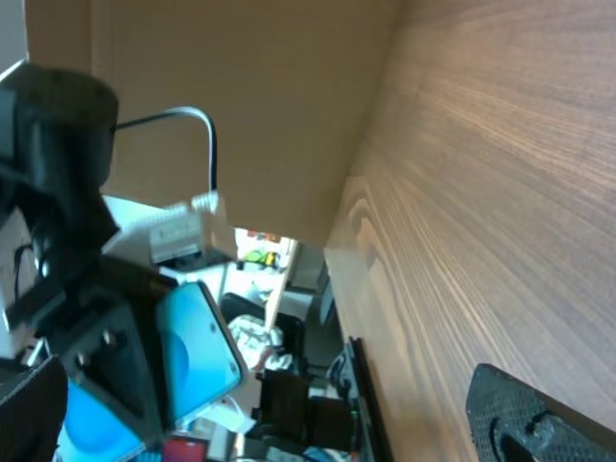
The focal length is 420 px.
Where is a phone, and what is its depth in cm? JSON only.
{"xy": [204, 366], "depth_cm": 22.4}
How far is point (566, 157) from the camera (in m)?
0.305
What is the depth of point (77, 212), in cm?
26.6
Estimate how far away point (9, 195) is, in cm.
27.3
